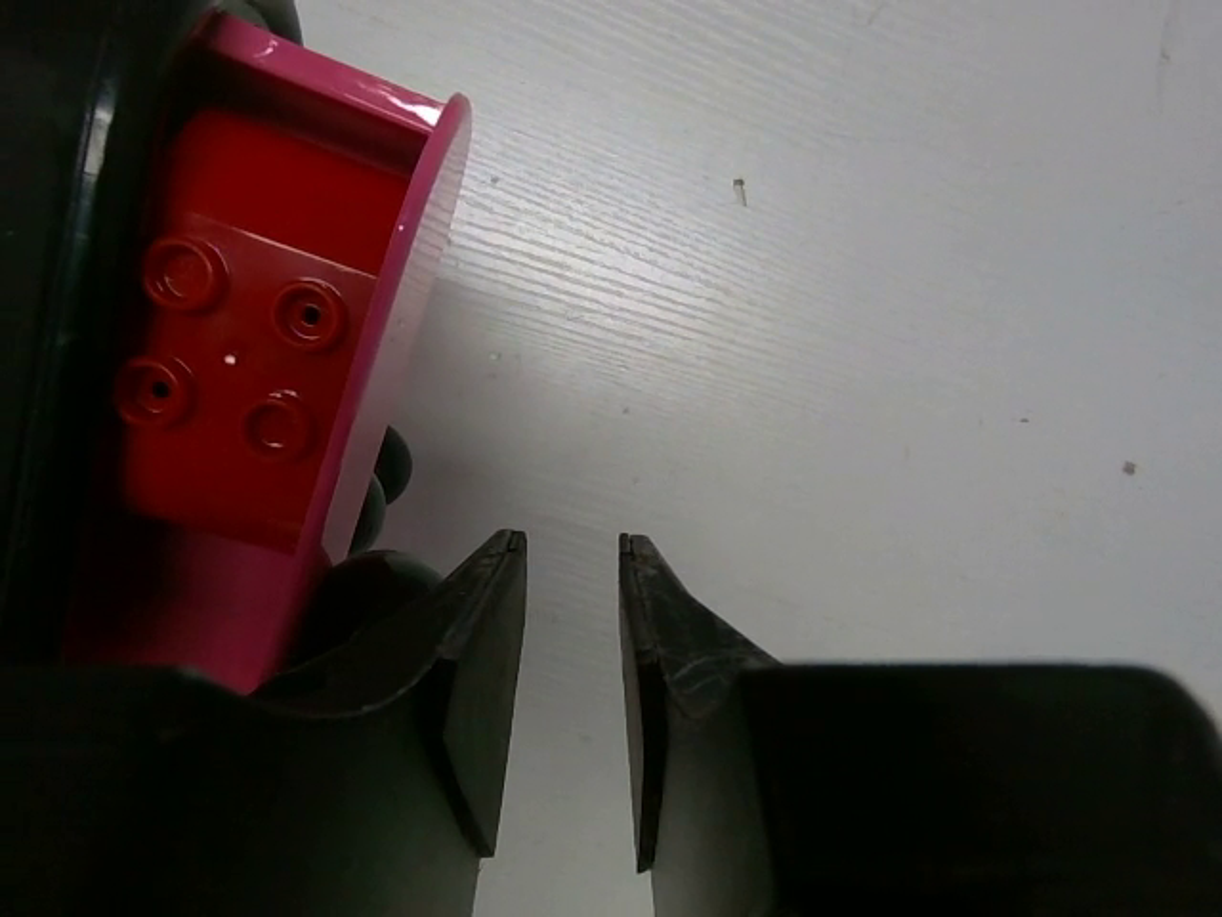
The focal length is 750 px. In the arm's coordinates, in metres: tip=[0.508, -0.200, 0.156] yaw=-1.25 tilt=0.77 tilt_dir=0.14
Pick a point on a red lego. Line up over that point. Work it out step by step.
Red lego: at (230, 344)
Spot straight below the gripper: (522, 461)
Error right in the image ≈ -0.049 m
Error up in the image ≈ 0.039 m
Image right, in the arm's axes = (cos(yaw), sin(yaw)) = (cos(-1.25), sin(-1.25)) = (0.315, -0.949)
Image up, in the arm's axes = (-sin(yaw), cos(yaw)) = (0.949, 0.315)
Move = error right × image right + error up × image up = -0.049 × (0.315, -0.949) + 0.039 × (0.949, 0.315) = (0.022, 0.059) m
Target = tip + move = (0.508, -0.200) + (0.022, 0.059) = (0.530, -0.141) m
Length of the move = √(0.022² + 0.059²) = 0.063 m
Lined up before the move (within 0.02 m)? 0.063 ≥ 0.02, so no
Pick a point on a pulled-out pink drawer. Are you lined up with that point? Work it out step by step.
Pulled-out pink drawer: at (413, 249)
Spot straight below the gripper: (522, 461)
Error right in the image ≈ -0.026 m
Error up in the image ≈ 0.052 m
Image right, in the arm's axes = (cos(yaw), sin(yaw)) = (cos(-1.25), sin(-1.25)) = (0.315, -0.949)
Image up, in the arm's axes = (-sin(yaw), cos(yaw)) = (0.949, 0.315)
Move = error right × image right + error up × image up = -0.026 × (0.315, -0.949) + 0.052 × (0.949, 0.315) = (0.041, 0.041) m
Target = tip + move = (0.508, -0.200) + (0.041, 0.041) = (0.549, -0.159) m
Length of the move = √(0.041² + 0.041²) = 0.058 m
Lined up (within 0.02 m)? 0.058 ≥ 0.02, so no
